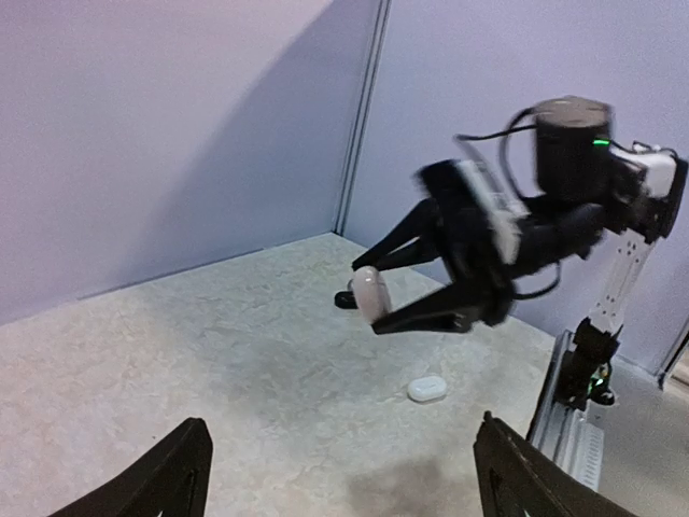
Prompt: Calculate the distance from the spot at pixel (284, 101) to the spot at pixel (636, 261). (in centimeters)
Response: 77.8 cm

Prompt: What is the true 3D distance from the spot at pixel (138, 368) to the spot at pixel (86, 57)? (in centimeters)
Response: 48.9 cm

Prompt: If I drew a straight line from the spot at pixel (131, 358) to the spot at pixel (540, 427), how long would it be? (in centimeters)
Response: 64.5 cm

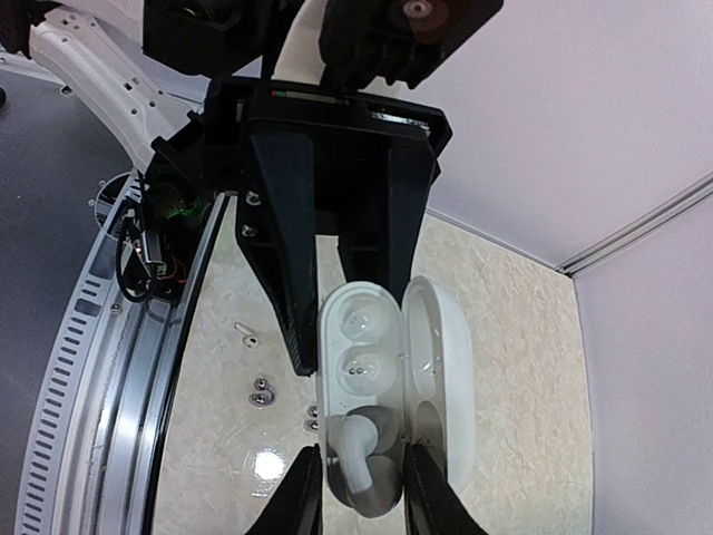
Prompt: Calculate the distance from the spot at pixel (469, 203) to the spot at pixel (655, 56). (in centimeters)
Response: 40.4 cm

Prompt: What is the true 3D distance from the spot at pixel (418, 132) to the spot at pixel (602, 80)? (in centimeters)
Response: 45.5 cm

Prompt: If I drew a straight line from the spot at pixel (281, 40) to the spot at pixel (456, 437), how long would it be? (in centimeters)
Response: 19.2 cm

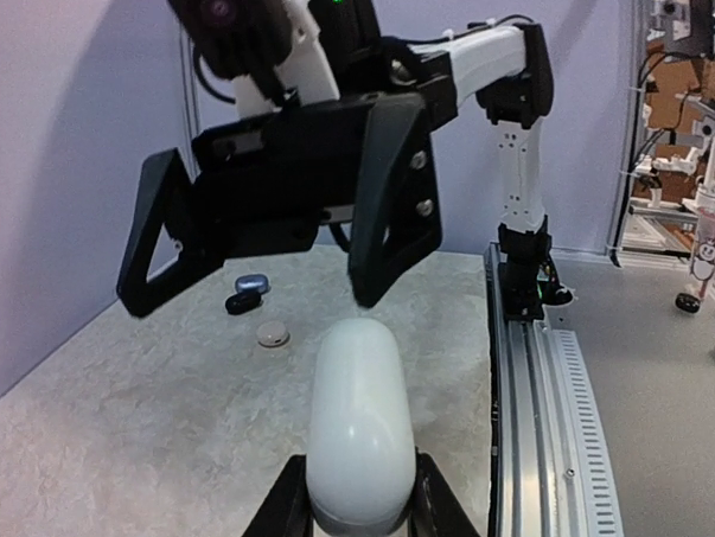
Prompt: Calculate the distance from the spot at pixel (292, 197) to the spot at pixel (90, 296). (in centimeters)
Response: 69.6 cm

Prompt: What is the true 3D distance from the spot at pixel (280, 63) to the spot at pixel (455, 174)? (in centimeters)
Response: 74.0 cm

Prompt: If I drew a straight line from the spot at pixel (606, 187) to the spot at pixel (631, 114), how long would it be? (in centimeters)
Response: 17.3 cm

